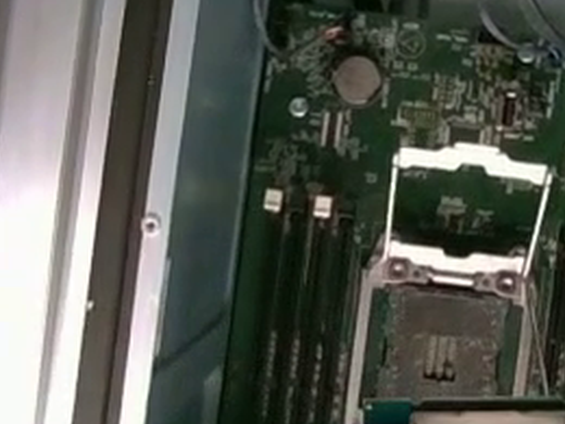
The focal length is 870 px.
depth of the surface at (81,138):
0.414 m
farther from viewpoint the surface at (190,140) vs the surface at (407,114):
the surface at (407,114)
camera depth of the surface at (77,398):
0.236 m
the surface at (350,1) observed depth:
0.384 m
